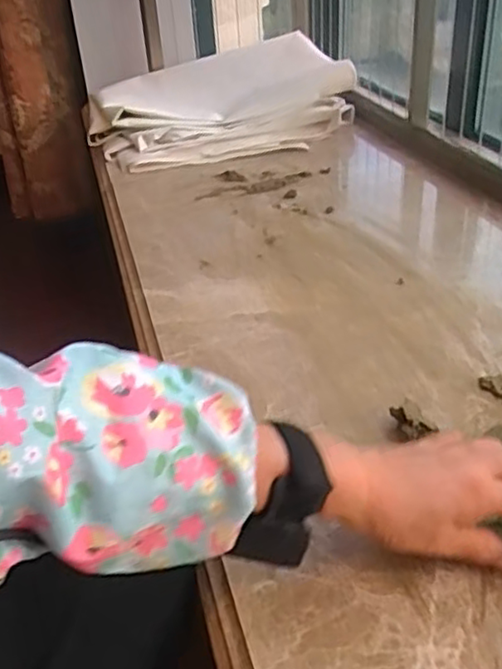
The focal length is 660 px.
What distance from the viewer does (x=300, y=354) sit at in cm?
65.6

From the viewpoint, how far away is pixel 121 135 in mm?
1201

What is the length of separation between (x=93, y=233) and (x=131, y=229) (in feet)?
2.388

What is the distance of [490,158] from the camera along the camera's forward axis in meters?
0.948

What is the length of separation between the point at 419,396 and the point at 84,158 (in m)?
1.290

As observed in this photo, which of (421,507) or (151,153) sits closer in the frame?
(421,507)

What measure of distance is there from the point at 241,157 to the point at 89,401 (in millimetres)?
902

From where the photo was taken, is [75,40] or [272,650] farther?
[75,40]

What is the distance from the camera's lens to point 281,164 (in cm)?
109.1

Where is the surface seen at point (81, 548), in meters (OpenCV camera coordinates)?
(-0.080, 0.101, 0.314)

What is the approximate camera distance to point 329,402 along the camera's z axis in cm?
58.7

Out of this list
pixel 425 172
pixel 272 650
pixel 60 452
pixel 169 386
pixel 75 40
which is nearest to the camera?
pixel 60 452

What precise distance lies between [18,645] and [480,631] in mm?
285

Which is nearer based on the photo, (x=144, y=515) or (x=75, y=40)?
(x=144, y=515)

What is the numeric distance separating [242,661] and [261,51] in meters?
1.255

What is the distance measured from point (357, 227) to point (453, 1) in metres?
0.505

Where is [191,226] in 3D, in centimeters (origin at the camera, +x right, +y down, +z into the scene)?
(-8.5, -15.4, 92.7)

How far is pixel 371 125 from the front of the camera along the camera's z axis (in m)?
1.245

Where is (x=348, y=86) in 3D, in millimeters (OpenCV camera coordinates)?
(191, -485, 1277)

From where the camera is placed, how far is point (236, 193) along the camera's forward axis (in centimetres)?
100.7

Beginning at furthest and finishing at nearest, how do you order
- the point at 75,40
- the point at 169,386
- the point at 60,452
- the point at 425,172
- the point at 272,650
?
the point at 75,40 > the point at 425,172 > the point at 272,650 > the point at 169,386 > the point at 60,452

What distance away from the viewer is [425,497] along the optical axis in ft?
1.338

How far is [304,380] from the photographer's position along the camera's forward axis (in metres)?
0.620
